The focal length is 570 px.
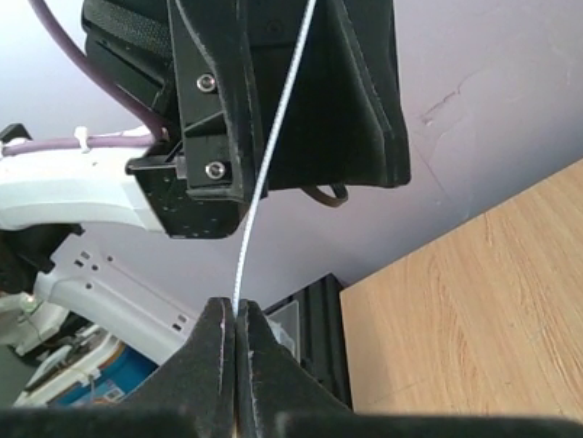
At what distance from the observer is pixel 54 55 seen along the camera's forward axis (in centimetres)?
69.1

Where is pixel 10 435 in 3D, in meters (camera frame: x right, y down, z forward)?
(-0.016, 0.012, 0.031)

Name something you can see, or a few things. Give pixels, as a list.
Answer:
- zip tie (282, 110)

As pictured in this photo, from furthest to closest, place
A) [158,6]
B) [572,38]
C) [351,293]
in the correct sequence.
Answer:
[351,293]
[572,38]
[158,6]

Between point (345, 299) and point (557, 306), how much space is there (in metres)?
0.29

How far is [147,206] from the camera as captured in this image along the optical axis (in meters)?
0.36

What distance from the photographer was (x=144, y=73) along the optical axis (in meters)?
0.30

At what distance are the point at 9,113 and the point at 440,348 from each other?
0.60 metres

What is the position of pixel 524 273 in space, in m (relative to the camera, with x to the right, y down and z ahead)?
(0.246, 0.058, 0.617)

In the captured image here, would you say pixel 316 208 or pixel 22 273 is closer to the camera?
pixel 22 273

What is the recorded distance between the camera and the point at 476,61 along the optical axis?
71.0 centimetres

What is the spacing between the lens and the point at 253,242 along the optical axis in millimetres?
842

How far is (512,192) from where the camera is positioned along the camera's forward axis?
0.79 meters

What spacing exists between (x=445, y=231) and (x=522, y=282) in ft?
0.73

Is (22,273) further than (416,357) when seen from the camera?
No

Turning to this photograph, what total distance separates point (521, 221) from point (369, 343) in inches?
9.03

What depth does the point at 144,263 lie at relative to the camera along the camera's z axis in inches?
33.91

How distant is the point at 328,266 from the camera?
2.814 ft
